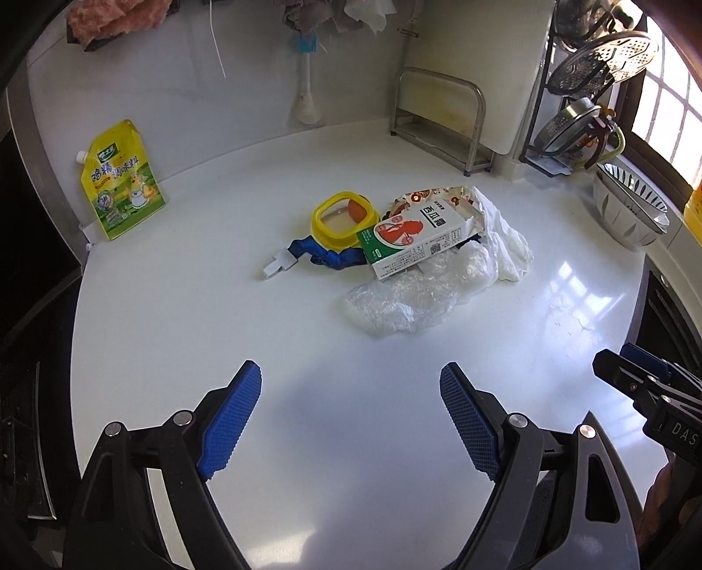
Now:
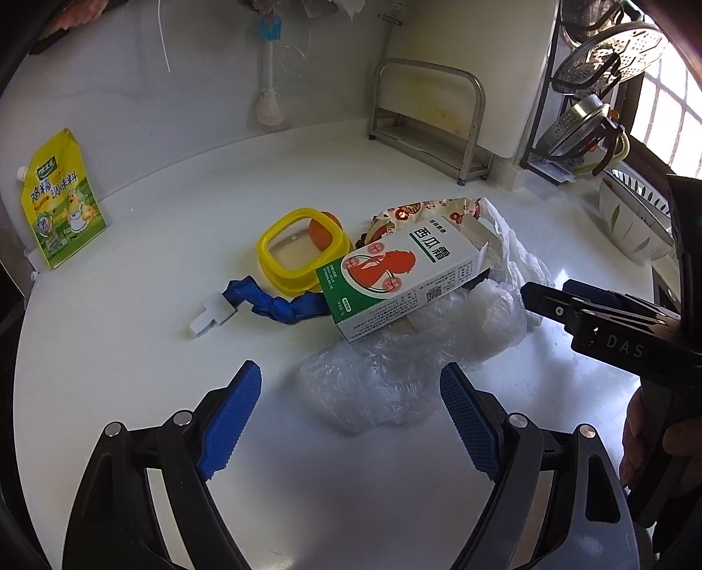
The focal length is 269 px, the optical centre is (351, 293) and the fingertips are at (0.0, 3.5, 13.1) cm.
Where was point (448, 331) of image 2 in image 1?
[445, 275]
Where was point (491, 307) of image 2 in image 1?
[473, 257]
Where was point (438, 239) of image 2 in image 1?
[438, 213]
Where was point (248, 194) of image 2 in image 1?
[295, 179]
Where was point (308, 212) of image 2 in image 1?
[348, 195]
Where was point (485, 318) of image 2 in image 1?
[469, 264]
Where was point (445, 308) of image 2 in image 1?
[443, 260]
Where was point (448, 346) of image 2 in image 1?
[445, 285]
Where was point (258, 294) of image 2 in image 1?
[316, 247]
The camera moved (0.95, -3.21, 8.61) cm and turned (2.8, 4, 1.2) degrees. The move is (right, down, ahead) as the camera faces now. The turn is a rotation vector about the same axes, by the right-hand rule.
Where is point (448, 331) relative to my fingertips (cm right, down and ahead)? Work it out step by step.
In image 1: (445, 275)
Lens distortion: too large to triangulate
Estimated depth ≈ 15.3 cm
Right of the camera ≈ 5.8 cm
Down from the camera ≈ 2.3 cm
From the fingertips = (right, down, depth) − fingertips = (5.8, 2.3, 15.3) − (0.0, 3.5, 13.1) = (5.8, -1.2, 2.2) cm
Would the fingertips close on that exact spot? no
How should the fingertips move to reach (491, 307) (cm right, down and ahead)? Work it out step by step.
In image 1: (473, 257)
Lens distortion: large, but it has little effect on this depth
Corrected for the turn = (473, 257) rotated by (-2.8, -4, -1.2) degrees = (450, 269)
Parallax in x = 450 − 491 = -41 px
Pixels from centre = 450 − 351 = 99 px
Depth = (focal length × move right − pixels from centre × move ahead) / parallax = (269 × 0.95 − 99 × 8.61) / (-41) = (255.55 − 852.39) / (-41) = -596.84 / (-41) = 14.6 cm
Right of the camera ≈ 8.4 cm
Down from the camera ≈ 0.8 cm
From the fingertips = (right, down, depth) − fingertips = (8.4, 0.8, 14.6) − (0.0, 3.5, 13.1) = (8.4, -2.7, 1.5) cm
Would the fingertips close on that exact spot? no
